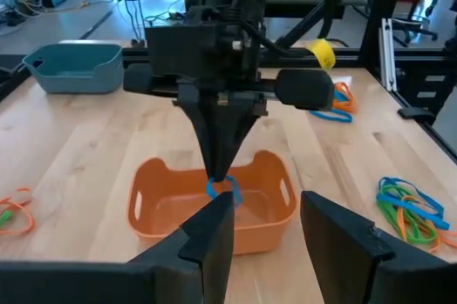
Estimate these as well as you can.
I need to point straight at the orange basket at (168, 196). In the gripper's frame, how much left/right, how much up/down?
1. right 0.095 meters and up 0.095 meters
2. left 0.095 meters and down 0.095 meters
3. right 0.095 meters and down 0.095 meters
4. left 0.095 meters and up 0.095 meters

2

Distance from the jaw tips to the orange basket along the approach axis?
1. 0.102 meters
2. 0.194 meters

2

